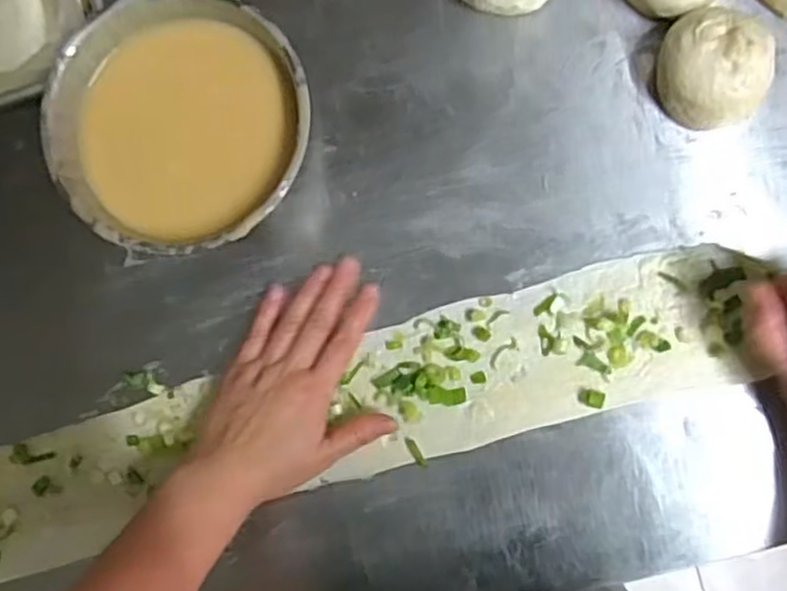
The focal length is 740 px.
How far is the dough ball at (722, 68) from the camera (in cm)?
48.9
